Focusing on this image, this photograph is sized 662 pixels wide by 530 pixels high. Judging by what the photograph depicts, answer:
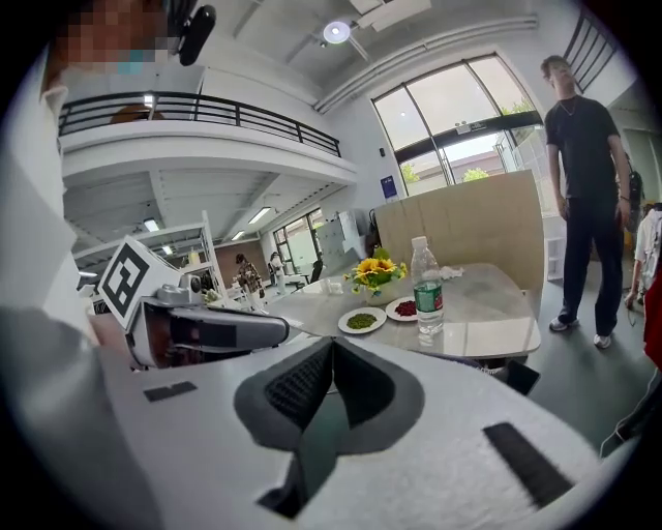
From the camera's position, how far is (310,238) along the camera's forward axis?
207.87 inches

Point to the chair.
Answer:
(514, 374)

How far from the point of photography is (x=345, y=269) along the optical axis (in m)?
3.852

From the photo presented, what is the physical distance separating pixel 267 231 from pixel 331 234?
2.679 metres

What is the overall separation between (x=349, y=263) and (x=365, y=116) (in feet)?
12.246

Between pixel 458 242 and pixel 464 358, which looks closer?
pixel 464 358

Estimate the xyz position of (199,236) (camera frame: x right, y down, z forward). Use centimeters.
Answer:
(-179.4, -31.3, 174.3)

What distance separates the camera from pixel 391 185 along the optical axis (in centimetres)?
312.9

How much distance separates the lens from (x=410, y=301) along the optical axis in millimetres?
482

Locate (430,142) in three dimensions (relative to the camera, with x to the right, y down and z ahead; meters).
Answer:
(2.076, -2.455, 2.493)

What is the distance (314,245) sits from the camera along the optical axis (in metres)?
5.247

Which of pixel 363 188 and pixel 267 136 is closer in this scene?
pixel 267 136

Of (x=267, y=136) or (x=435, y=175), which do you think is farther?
(x=435, y=175)

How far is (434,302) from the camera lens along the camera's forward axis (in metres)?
0.296

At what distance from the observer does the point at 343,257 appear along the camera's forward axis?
3.954 metres

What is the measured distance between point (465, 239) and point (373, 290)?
671 millimetres

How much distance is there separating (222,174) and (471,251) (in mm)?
3306

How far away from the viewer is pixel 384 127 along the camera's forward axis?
294.9 centimetres
